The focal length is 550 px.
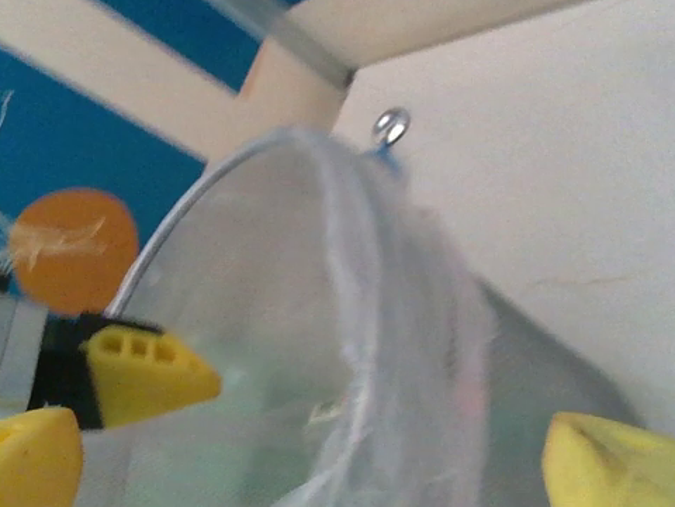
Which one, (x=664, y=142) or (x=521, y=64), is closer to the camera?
(x=664, y=142)

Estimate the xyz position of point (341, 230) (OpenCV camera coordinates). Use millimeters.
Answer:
(1, -8, 191)

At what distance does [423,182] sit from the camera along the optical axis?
62.0 cm

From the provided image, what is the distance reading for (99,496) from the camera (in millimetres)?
266

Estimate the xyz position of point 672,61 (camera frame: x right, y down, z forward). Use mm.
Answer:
(271, -156, 456)

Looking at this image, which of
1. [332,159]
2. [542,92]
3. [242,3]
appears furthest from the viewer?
[242,3]

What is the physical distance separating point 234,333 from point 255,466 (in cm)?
8.2

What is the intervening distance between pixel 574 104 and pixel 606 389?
266 millimetres

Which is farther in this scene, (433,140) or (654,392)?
(433,140)

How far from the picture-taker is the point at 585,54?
1.722 feet

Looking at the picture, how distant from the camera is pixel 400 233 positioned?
0.194 m

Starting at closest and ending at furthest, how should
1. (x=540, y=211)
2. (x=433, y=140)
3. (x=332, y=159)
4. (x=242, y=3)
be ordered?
(x=332, y=159) < (x=540, y=211) < (x=433, y=140) < (x=242, y=3)

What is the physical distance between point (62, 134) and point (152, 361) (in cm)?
52.6

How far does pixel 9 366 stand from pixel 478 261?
1.399ft

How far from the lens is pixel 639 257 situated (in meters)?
0.411

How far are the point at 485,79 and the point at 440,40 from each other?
150 millimetres

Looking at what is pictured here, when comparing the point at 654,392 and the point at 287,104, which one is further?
the point at 287,104

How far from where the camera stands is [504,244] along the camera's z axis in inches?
19.84

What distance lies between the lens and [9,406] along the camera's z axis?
154 mm

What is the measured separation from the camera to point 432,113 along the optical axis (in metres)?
0.662

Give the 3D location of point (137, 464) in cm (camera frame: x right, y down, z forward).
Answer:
(-10.7, 11.2, 28.9)

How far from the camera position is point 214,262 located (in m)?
0.344

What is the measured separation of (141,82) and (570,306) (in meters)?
0.585
